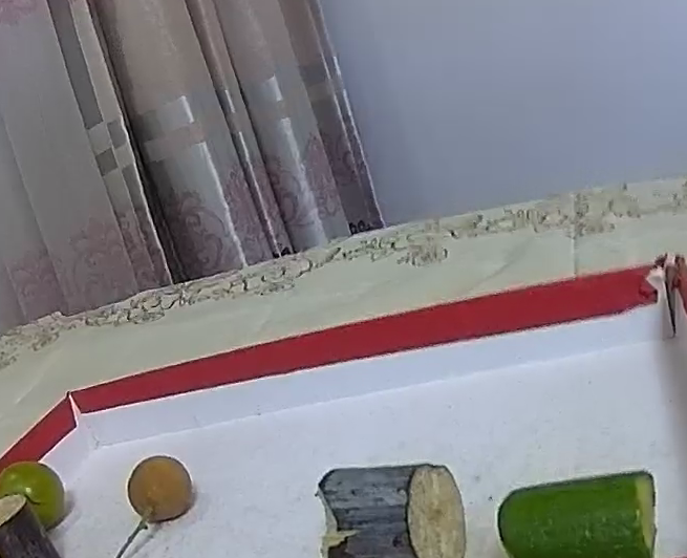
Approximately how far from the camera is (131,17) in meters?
0.969

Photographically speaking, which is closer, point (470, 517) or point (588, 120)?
point (470, 517)

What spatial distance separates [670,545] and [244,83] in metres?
1.081

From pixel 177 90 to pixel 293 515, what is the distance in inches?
32.54

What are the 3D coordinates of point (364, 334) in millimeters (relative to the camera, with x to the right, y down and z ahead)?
(10, 25, 356)

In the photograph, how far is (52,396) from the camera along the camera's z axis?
0.535m

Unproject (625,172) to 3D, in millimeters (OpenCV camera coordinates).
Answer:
(417, -171, 1122)

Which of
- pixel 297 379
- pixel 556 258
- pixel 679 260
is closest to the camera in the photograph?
pixel 679 260

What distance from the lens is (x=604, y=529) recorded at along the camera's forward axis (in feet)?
0.564

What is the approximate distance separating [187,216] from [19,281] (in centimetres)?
24.1

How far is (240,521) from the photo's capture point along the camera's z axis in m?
0.286

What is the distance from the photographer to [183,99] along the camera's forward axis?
1.008 metres

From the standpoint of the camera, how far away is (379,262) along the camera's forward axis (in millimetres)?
563

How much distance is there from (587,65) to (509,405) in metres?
0.931

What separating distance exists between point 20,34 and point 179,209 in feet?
1.070

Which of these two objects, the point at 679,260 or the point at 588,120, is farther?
the point at 588,120

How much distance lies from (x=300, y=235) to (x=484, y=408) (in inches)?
36.59

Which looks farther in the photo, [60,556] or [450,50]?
[450,50]

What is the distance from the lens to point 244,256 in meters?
1.050

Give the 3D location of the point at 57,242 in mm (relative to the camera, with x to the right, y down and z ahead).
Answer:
(-369, -57, 966)

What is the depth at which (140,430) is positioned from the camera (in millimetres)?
398

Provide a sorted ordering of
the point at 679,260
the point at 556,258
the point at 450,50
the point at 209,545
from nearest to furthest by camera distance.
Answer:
the point at 209,545, the point at 679,260, the point at 556,258, the point at 450,50

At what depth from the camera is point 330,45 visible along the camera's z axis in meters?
1.388
